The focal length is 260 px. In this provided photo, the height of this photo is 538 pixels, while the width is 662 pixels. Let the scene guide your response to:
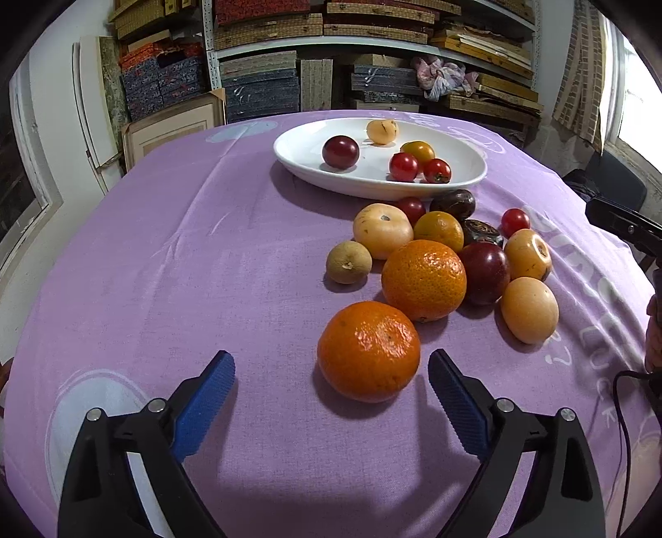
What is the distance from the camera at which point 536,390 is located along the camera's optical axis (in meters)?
0.109

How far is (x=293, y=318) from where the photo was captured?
15.4 cm

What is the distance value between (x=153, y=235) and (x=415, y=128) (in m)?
0.392

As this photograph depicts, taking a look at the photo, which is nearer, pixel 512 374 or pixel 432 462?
pixel 432 462

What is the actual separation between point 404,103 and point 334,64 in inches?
17.44

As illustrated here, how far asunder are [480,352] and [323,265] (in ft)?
0.398

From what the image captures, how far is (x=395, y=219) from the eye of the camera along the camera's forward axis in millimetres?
168

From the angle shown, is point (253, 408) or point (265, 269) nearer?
point (253, 408)

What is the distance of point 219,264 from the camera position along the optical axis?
0.618ft

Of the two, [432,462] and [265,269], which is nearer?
[432,462]

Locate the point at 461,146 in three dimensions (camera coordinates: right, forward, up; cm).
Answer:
(18.0, 28.3, 18.7)

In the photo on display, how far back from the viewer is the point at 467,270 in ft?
0.459

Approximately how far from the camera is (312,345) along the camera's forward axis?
142mm

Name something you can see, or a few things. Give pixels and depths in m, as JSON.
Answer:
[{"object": "purple printed tablecloth", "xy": [174, 257], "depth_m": 0.198}, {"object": "small brownish round fruit", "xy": [348, 262], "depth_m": 0.154}, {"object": "white oval ceramic plate", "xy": [298, 153], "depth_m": 0.293}, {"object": "dark red plum", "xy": [484, 272], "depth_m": 0.133}, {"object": "pale oval fruit", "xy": [528, 309], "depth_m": 0.120}, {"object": "pale yellow round fruit", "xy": [383, 231], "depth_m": 0.162}]

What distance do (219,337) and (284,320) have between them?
4.3 centimetres

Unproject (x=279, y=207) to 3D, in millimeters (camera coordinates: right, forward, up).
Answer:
(-51, 237, 72)

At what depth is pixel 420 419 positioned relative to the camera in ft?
0.361

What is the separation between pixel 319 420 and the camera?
0.371ft
